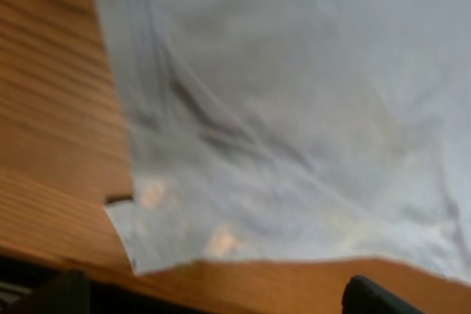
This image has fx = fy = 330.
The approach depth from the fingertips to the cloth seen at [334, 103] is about 8.7 cm.
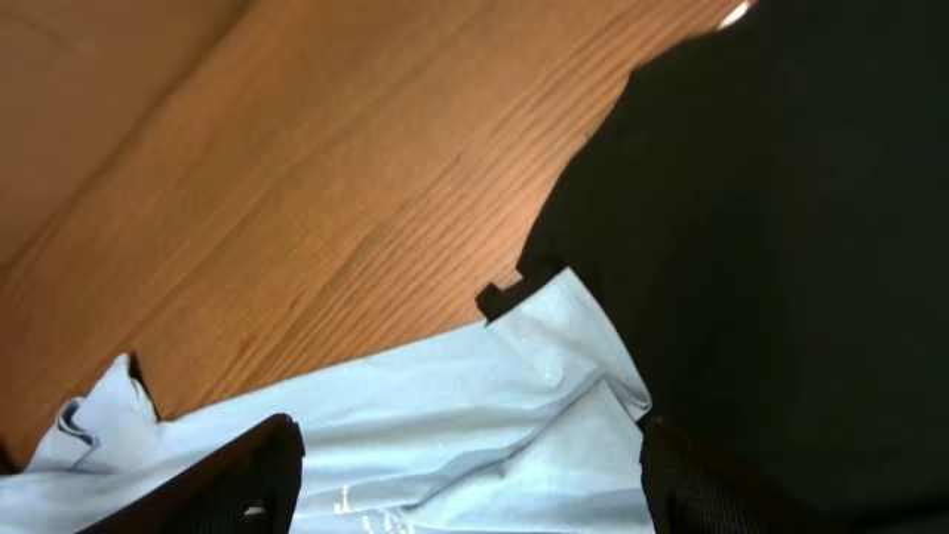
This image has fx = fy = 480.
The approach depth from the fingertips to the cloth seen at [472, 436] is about 23.3 cm.
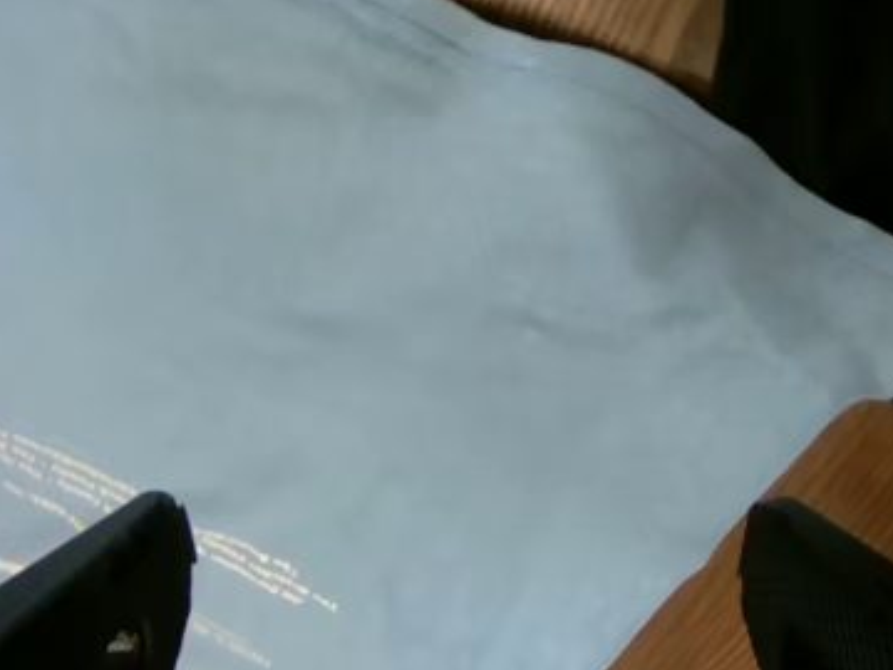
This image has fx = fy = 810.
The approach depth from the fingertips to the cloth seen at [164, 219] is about 17.7 cm.
